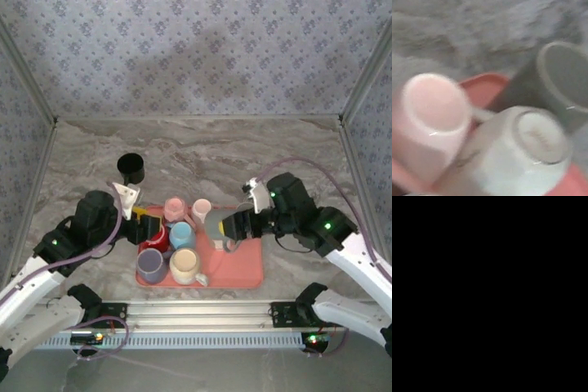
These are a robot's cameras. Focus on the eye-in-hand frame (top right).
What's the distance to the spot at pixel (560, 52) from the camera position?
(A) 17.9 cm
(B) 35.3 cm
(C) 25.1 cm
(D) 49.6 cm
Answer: (B)
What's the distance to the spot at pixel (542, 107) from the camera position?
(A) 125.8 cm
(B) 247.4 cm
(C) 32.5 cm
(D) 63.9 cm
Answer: (C)
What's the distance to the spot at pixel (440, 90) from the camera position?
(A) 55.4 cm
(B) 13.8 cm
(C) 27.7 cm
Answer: (C)
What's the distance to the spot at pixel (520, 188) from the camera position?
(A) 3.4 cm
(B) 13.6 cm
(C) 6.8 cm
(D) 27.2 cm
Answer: (D)
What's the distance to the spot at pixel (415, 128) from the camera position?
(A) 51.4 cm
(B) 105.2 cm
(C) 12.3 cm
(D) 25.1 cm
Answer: (D)
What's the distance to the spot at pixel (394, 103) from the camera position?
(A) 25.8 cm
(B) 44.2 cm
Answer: (A)
